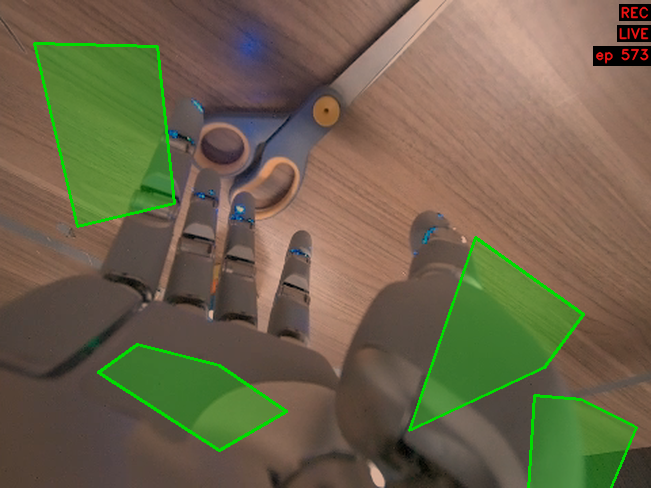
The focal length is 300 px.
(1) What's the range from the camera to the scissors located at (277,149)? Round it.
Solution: 0.21 metres.
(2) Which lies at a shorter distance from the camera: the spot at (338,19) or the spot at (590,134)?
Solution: The spot at (338,19).
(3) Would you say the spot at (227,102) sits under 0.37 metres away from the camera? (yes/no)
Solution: Yes.
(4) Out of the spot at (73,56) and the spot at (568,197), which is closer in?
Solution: The spot at (73,56).
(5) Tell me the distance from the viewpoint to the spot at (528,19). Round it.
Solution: 0.17 metres.
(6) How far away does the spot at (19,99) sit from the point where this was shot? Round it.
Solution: 0.20 metres.
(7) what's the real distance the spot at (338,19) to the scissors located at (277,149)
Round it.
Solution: 0.08 metres.
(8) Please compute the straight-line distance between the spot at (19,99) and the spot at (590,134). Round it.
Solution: 0.39 metres.
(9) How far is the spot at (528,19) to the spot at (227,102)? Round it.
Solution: 0.18 metres.
